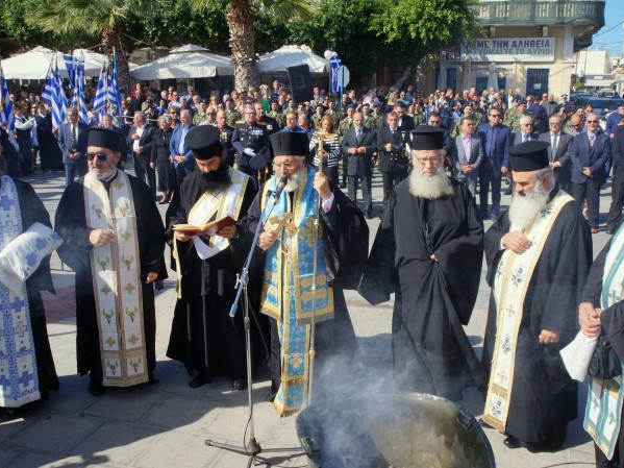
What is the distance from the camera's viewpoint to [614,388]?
138 inches

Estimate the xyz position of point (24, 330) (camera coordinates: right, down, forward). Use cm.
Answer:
(-202, 68, 466)

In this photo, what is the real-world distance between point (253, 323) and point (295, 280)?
29.3 inches

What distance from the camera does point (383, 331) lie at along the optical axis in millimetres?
6201

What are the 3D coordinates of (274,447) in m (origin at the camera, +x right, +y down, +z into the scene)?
(-0.24, 1.40, 4.27)

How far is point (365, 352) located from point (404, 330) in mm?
1206

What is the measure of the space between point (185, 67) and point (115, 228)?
20.1 m

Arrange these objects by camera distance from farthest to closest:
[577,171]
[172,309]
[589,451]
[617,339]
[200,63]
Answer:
[200,63], [577,171], [172,309], [589,451], [617,339]

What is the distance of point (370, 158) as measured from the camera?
1180 centimetres

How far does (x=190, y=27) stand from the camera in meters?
28.7

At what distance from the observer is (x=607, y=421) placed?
11.5 ft

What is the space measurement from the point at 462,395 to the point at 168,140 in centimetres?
968

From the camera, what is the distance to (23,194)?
467cm

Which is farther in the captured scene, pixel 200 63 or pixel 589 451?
pixel 200 63

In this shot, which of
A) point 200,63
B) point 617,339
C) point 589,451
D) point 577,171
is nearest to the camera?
point 617,339

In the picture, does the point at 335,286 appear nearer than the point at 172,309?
Yes

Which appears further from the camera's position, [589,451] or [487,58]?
[487,58]

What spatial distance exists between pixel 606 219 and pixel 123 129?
1047 cm

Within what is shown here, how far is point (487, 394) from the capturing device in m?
4.40

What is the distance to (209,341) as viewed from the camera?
5.09 metres

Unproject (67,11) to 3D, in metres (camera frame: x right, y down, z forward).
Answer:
(-7.85, -7.13, 21.21)

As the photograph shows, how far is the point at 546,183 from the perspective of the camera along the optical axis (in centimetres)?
405

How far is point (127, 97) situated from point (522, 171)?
802 inches
